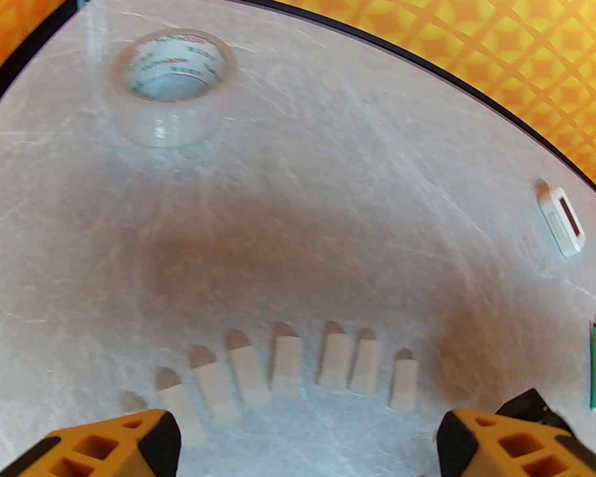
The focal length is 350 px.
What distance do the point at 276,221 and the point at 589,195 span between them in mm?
597

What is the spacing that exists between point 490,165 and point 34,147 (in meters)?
0.45

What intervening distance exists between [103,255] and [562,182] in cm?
59.3

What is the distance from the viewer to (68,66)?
0.23 m

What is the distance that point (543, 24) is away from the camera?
296 millimetres

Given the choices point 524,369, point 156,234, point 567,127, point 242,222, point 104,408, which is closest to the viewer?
point 104,408

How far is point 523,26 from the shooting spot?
0.31 m

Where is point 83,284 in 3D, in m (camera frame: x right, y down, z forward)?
(-0.131, 0.026, 0.183)

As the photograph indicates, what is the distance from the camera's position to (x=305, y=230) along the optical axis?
0.24m

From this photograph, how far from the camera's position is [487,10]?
0.31 metres

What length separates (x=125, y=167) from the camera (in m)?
0.22

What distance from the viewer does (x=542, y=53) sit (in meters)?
0.34

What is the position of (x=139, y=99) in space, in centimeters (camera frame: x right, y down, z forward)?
(-10.1, -8.9, 19.3)

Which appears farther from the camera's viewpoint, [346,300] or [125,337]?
[346,300]

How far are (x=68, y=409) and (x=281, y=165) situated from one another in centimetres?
22.3

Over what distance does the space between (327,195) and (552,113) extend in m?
0.45

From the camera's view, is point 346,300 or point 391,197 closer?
point 346,300

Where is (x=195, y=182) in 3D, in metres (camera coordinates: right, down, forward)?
(-0.070, -0.038, 0.232)

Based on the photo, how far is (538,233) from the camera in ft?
1.13

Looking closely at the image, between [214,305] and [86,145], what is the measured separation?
0.500 feet

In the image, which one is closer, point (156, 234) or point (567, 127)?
point (156, 234)

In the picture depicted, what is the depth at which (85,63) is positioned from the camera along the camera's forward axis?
24.1 centimetres

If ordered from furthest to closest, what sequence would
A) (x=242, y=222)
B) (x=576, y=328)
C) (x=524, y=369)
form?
(x=576, y=328)
(x=524, y=369)
(x=242, y=222)
